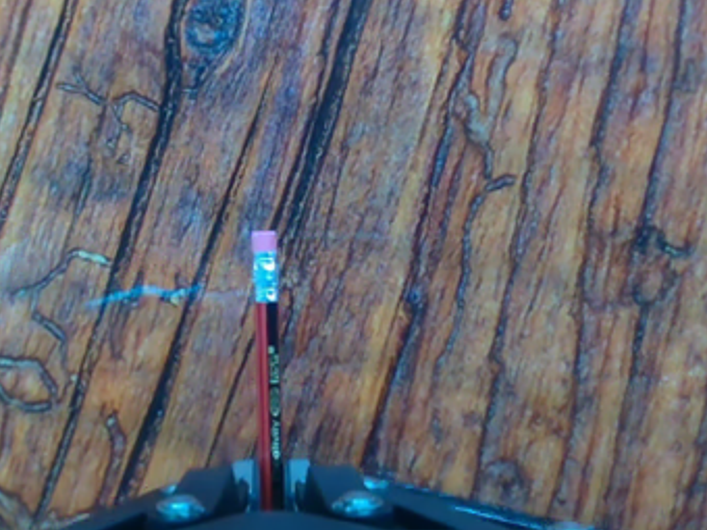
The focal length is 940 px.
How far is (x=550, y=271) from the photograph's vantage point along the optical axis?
1.082ft

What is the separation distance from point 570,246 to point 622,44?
2.84 inches

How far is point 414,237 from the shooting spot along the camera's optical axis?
0.327 metres

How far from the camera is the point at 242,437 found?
1.059ft

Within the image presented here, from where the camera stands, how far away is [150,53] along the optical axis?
320 millimetres

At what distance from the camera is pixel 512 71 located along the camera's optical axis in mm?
328

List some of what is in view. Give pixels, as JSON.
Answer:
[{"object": "pencil", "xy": [269, 356]}]

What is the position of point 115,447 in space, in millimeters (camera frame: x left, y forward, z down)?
(82, 320, 63)

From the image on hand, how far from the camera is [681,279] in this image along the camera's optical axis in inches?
13.09

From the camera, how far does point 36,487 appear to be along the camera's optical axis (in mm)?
319

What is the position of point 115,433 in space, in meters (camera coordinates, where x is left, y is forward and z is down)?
(0.082, 0.320, 0.058)

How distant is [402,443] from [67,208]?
14.1cm

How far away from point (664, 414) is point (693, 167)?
0.085 m

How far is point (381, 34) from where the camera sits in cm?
32.5

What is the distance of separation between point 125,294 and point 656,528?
0.648ft
